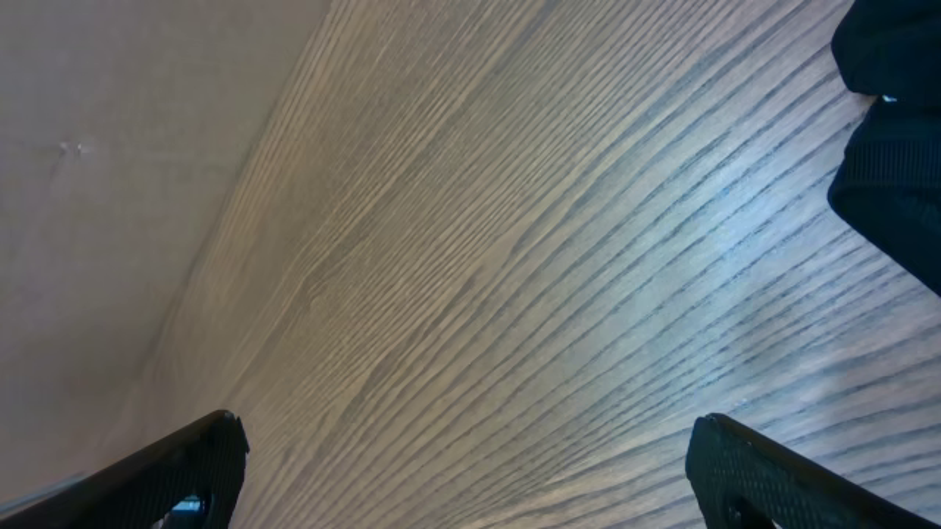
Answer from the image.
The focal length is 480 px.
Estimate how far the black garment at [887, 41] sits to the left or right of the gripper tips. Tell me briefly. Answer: Should be 139 mm right.
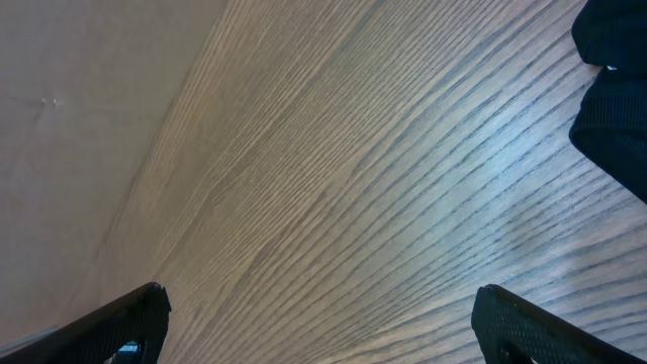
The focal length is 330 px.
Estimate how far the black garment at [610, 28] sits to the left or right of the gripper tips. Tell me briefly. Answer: Should be 139 mm right.
